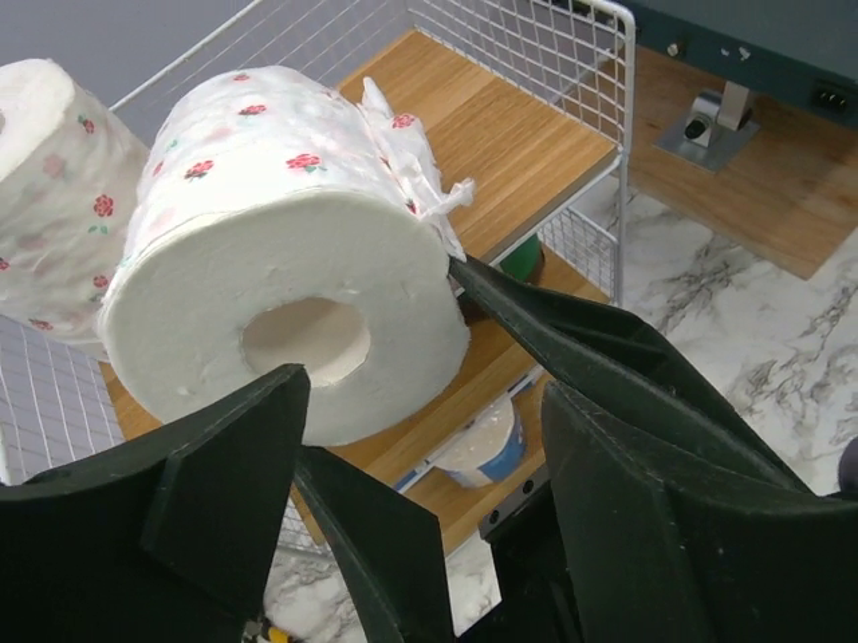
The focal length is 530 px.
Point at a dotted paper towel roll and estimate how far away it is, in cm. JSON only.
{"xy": [73, 161], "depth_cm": 21.3}
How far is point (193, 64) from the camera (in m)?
0.308
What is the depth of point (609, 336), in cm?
16.7
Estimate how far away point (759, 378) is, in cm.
58.3
